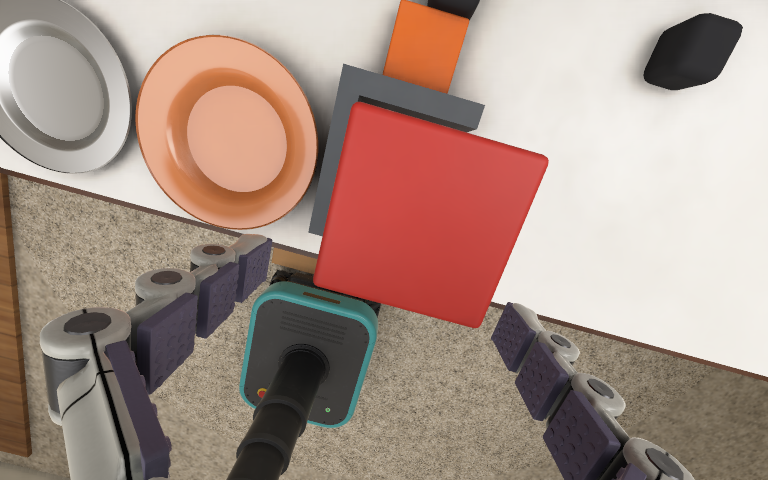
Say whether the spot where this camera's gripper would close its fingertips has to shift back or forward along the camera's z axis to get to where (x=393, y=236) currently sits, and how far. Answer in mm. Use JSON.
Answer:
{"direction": "back", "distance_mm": 69}

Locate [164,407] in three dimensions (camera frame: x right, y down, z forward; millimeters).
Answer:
(-1132, 864, 1545)

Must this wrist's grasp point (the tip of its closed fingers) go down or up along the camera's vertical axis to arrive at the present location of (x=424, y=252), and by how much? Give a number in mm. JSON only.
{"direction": "up", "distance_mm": 21}

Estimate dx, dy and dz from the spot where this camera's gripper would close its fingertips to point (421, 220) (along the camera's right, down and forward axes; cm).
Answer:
(0.8, -3.0, -7.1)

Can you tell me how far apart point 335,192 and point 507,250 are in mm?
47

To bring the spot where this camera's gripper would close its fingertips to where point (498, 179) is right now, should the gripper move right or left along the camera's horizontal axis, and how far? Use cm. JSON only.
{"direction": "right", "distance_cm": 2.7}

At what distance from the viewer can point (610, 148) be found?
241 millimetres

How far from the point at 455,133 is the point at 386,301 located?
4.7 cm

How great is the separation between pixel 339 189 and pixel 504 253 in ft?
0.15

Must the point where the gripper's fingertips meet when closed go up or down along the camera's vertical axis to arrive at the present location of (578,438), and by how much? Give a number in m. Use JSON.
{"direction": "down", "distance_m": 0.034}

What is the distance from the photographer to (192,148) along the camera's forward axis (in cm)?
25.2

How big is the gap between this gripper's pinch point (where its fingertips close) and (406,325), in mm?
1255

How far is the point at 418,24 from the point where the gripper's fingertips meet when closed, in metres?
0.19

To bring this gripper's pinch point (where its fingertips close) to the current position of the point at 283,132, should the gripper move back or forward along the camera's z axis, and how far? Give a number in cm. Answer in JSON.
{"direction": "forward", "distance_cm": 9.7}

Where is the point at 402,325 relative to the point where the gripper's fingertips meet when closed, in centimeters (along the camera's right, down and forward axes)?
(8.2, 36.0, 120.0)

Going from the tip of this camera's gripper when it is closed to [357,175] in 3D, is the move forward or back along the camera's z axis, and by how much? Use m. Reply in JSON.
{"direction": "back", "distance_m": 0.073}

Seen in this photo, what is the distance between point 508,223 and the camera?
7.6cm

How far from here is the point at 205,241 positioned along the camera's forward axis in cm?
128.0

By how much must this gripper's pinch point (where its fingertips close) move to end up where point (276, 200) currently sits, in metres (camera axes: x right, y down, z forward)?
(-0.090, -0.057, 0.100)

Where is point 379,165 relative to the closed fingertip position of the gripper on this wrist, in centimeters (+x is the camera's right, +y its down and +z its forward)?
(-0.2, -4.3, -7.4)
